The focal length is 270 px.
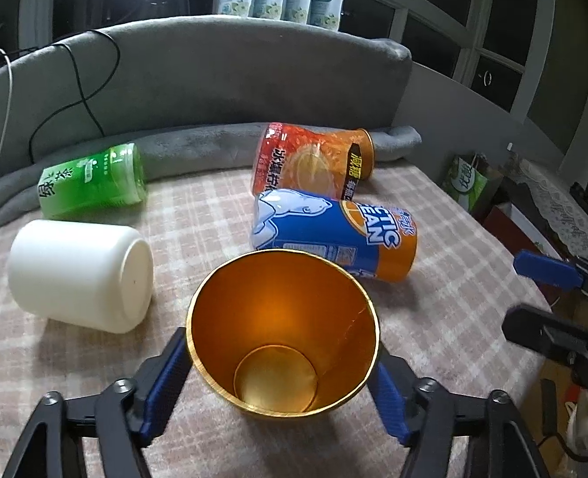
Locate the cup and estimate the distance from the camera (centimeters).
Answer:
(281,342), 14.7 centimeters

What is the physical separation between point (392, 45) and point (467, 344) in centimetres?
46.0

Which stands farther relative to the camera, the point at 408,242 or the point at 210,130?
the point at 210,130

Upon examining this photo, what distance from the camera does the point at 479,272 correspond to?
265 millimetres

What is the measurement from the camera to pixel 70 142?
0.790 ft

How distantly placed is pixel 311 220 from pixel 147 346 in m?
0.141

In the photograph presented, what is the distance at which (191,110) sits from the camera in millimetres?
302

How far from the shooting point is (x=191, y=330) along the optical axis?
8.5 centimetres

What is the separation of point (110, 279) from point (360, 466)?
0.180 meters

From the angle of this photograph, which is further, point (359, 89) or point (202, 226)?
point (359, 89)

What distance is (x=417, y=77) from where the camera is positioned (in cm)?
40.5

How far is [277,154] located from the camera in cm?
23.0

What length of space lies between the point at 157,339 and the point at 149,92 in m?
0.278

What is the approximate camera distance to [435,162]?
23.70 inches

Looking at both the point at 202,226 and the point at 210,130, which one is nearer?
the point at 202,226

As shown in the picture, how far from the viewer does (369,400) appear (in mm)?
150

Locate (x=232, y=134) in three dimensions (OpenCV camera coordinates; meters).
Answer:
(-0.073, -0.127, 0.308)

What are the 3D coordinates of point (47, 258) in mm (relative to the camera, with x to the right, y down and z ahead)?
(-144, 8, 111)
